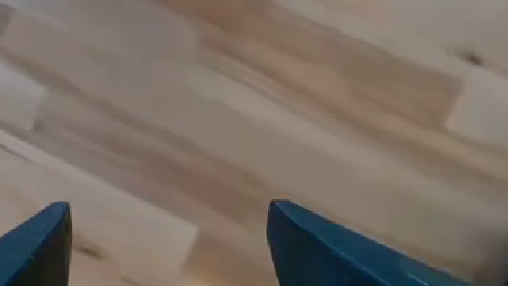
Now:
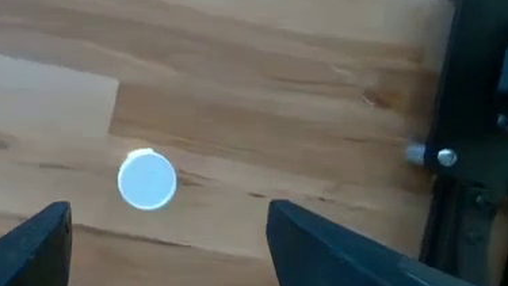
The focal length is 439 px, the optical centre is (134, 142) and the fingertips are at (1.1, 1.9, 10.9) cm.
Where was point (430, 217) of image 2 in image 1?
out of view
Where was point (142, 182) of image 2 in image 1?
out of view
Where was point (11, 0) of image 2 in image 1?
[130, 144]
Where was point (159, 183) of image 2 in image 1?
out of view
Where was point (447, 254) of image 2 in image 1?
out of view
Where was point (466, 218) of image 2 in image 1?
out of view
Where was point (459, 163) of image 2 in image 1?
out of view
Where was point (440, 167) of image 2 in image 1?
out of view
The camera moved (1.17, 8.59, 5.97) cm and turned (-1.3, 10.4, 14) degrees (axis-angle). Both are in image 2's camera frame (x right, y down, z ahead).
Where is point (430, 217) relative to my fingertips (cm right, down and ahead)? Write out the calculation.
Same point in image 1: out of view, so can't triangulate
Depth ≈ 26.6 cm
Right of the camera ≈ 18.1 cm
Down from the camera ≈ 4.6 cm
From the fingertips = (right, down, depth) - fingertips = (18.1, 4.6, 26.6) - (1.1, 1.9, 10.9) = (17.0, 2.7, 15.7) cm
Between the fingers? no
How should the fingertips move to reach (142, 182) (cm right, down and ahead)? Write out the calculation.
Same point in image 1: out of view, so can't triangulate
Depth ≈ 20.1 cm
Right of the camera = (x - centre x) × depth / focal length = (142 - 134) × 20.1 / 439 = 0.4 cm
Down from the camera = (y - centre y) × depth / focal length = (182 - 142) × 20.1 / 439 = 1.8 cm
From the fingertips = (right, down, depth) - fingertips = (0.4, 1.8, 20.1) - (1.1, 1.9, 10.9) = (-0.7, -0.1, 9.2) cm
Between the fingers? no
